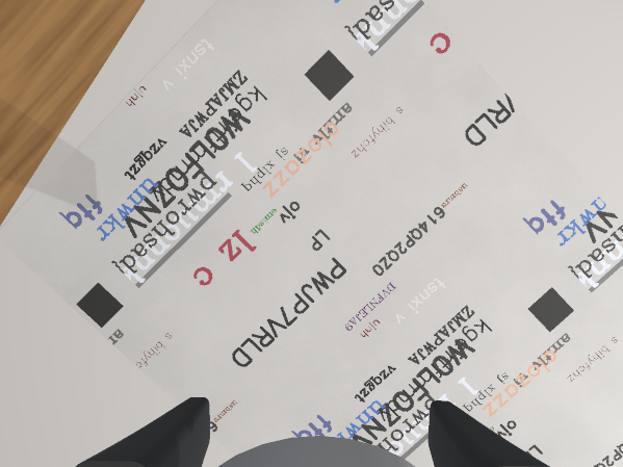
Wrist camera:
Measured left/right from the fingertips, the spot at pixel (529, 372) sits 3.9 inches right.
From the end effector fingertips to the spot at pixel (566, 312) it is 5.4 inches.
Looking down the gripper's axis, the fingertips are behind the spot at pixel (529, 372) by 3.0 inches.
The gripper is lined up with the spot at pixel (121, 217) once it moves 3.6 inches left and 2.2 inches up.
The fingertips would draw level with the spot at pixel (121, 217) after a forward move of 3.0 inches.
